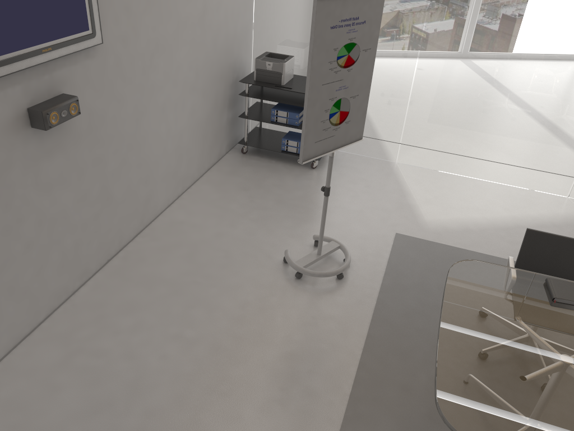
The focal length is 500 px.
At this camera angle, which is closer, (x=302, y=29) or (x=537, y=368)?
(x=537, y=368)

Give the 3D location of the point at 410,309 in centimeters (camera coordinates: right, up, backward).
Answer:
(93, -70, -373)

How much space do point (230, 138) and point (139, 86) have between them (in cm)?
202

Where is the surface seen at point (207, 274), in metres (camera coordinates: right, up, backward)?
(-0.63, -0.46, -3.92)

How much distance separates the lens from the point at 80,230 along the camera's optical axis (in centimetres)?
355

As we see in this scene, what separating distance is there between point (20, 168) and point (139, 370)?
140cm

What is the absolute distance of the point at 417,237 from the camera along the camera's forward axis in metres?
4.56

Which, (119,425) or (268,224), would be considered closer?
(119,425)

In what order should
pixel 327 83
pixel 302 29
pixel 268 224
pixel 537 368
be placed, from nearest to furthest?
pixel 537 368 → pixel 327 83 → pixel 268 224 → pixel 302 29

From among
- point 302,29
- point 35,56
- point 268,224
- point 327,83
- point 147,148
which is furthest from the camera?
point 302,29

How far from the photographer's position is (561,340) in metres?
2.54

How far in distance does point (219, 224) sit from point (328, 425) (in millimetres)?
2189

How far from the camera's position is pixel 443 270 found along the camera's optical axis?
4.16 meters

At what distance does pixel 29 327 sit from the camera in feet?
10.7

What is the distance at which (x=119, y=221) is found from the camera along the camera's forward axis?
3.99m

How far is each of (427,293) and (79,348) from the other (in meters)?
2.55

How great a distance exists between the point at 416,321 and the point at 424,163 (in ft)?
8.62

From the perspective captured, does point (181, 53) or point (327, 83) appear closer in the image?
point (327, 83)

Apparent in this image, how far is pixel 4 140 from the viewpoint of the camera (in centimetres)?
273

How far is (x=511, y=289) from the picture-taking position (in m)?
2.86

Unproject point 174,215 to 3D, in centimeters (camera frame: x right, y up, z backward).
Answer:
(-104, 0, -460)

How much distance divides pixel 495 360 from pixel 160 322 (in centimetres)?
216

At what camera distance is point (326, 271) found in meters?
3.87
